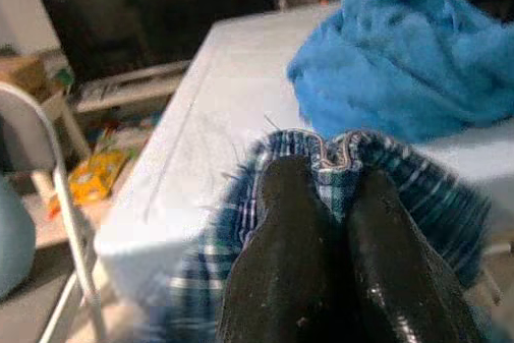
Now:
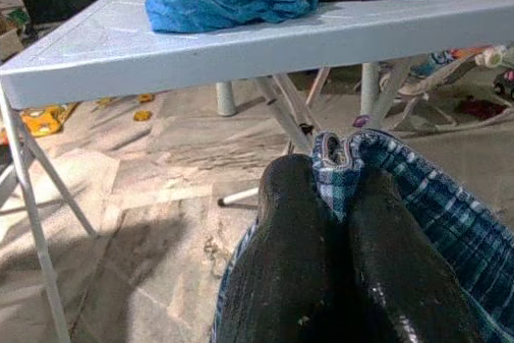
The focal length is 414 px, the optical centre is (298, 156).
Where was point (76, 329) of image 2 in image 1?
out of view
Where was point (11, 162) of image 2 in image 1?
[74, 269]
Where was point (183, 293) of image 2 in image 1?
out of view
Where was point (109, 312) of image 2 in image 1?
out of view
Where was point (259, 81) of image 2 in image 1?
hidden
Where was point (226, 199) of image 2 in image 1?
hidden
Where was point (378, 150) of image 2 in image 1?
on the gripper
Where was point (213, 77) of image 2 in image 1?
hidden
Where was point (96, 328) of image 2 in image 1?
out of view
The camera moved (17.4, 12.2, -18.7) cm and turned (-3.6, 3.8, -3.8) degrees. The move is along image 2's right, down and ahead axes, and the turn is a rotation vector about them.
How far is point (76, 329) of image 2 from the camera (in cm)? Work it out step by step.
Match in image 1: out of view, so can't triangulate
Estimated depth ~ 102.7 cm
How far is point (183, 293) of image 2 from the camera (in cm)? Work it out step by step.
Match in image 1: out of view, so can't triangulate
Estimated depth ~ 109.5 cm
